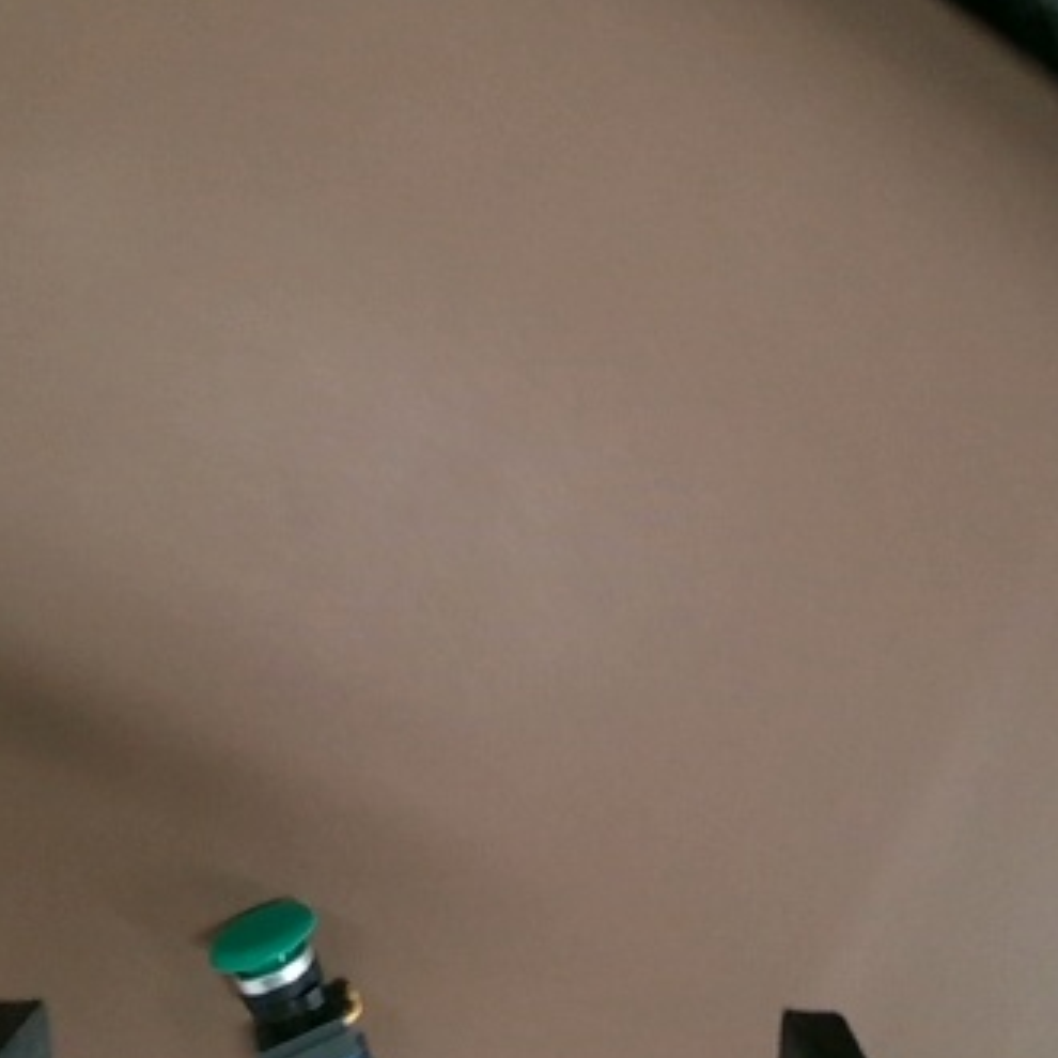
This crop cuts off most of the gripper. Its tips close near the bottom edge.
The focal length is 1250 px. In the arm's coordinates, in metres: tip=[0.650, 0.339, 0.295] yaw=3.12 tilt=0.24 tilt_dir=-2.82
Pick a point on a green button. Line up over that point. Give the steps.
Green button: at (290, 1017)
Where the gripper would land: (287, 731)
Gap right in the image ≈ -0.004 m
Gap up in the image ≈ -0.098 m
Image right, in the arm's axes = (cos(yaw), sin(yaw)) = (cos(3.12), sin(3.12)) = (-1.000, 0.022)
Image up, in the arm's axes = (-sin(yaw), cos(yaw)) = (-0.022, -1.000)
Move = gap right × image right + gap up × image up = -0.004 × (-1.000, 0.022) + (-0.098) × (-0.022, -1.000) = (0.006, 0.098) m
Goal = tip + move = (0.650, 0.339) + (0.006, 0.098) = (0.656, 0.437) m
Length of the move = √(0.006² + 0.098²) = 0.098 m
Already lined up (within 0.02 m)? 0.098 ≥ 0.02, so no
